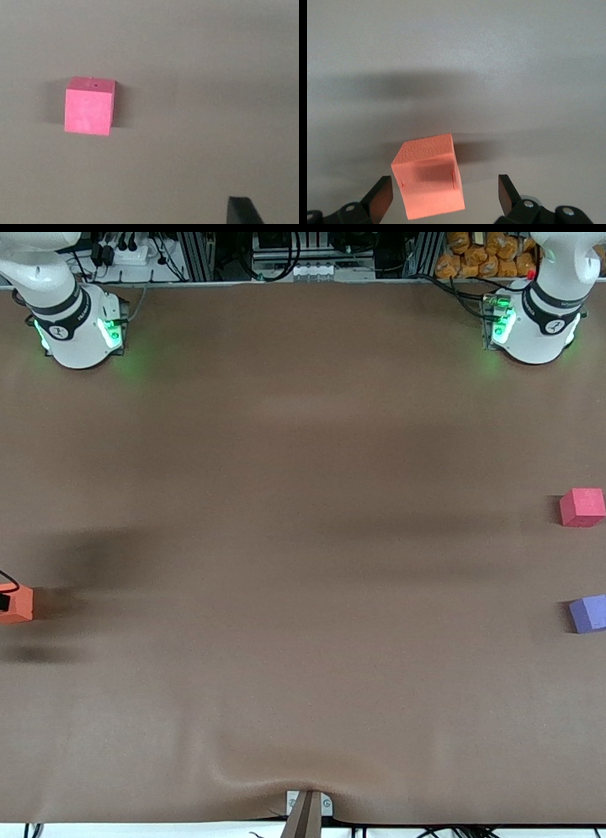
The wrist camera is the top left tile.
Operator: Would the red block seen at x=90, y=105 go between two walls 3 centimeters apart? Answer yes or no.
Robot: No
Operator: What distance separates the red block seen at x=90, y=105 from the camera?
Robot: Around 57.0 centimeters
